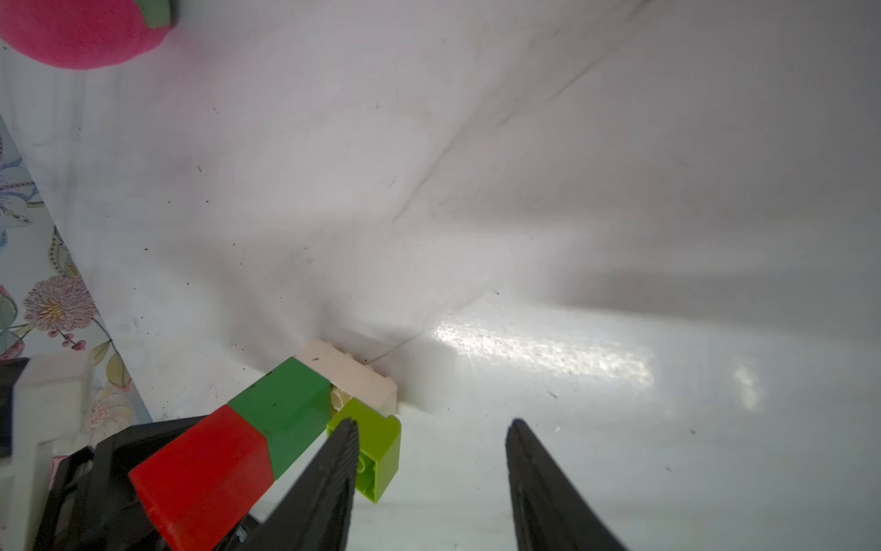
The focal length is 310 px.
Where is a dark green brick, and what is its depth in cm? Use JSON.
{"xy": [282, 404], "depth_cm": 15.7}
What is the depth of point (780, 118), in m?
0.07
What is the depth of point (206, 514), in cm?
12.4
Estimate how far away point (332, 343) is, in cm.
19.8
